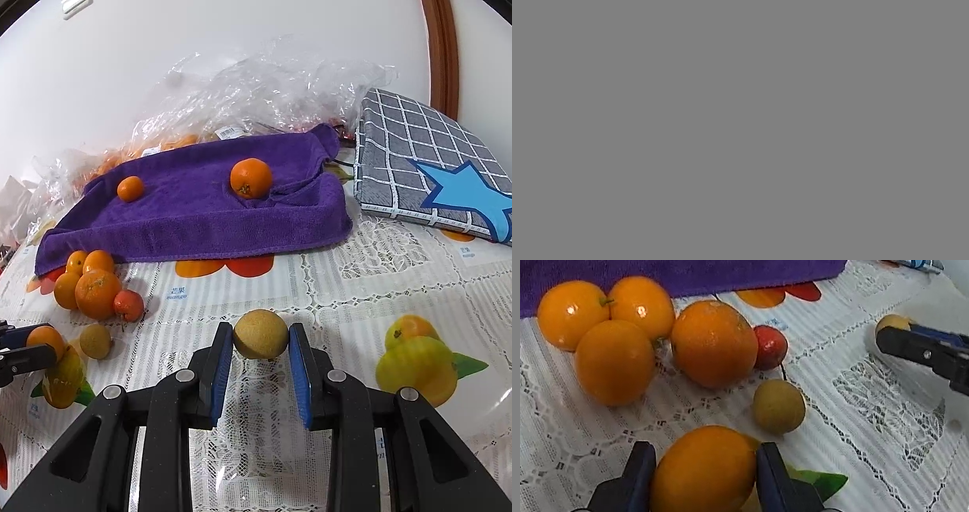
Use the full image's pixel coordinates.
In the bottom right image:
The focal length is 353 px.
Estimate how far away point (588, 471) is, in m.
0.12
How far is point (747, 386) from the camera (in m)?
0.18
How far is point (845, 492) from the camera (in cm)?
14.8
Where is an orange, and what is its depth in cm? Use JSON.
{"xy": [702, 489], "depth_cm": 10.1}
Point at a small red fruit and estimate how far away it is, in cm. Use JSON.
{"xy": [771, 347], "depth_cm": 17.7}
